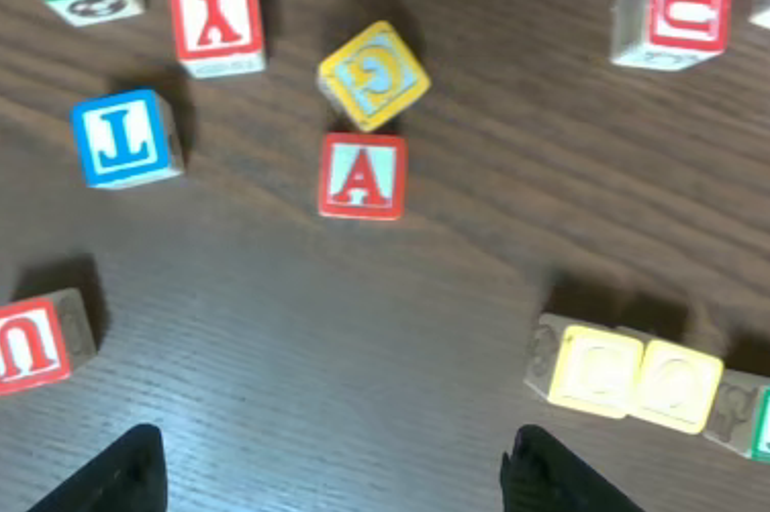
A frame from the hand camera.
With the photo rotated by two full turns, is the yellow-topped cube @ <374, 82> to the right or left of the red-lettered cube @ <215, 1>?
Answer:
right
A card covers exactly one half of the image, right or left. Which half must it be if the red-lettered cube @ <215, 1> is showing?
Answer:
right
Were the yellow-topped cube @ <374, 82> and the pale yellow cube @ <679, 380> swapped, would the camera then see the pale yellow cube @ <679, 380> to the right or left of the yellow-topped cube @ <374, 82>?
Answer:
left
